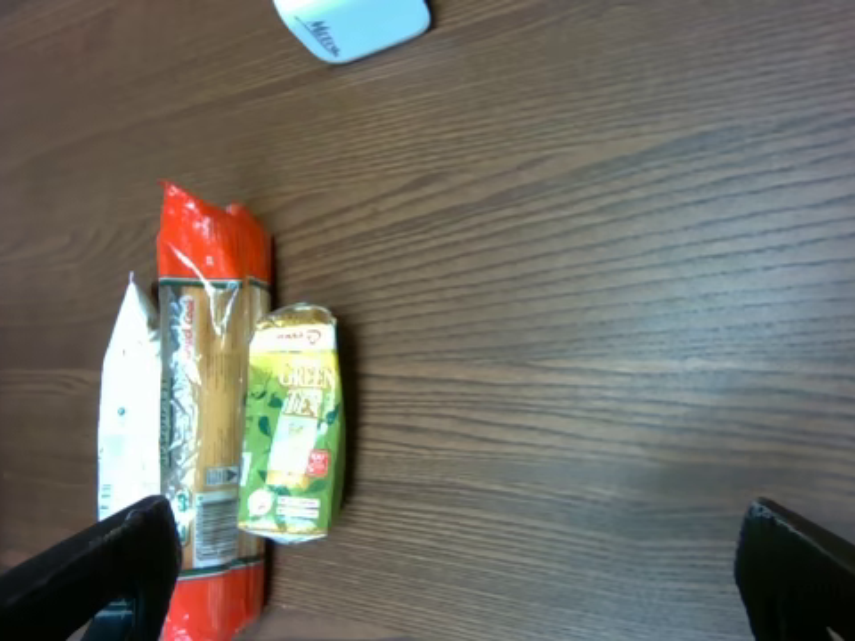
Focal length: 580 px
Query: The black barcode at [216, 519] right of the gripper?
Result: No.
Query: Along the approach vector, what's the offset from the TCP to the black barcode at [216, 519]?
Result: 0.198 m in the pointing direction.
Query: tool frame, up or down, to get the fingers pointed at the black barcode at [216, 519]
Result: Shift down.
